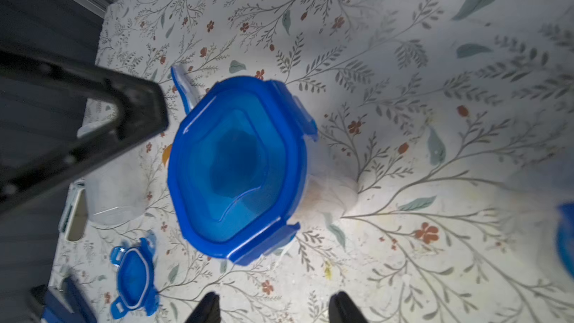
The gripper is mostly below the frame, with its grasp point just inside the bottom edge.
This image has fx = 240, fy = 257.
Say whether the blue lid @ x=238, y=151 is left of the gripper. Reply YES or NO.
YES
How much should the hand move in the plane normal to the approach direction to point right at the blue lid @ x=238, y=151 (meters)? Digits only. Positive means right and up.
[-0.021, 0.042]
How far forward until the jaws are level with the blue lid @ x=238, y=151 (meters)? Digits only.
0.049
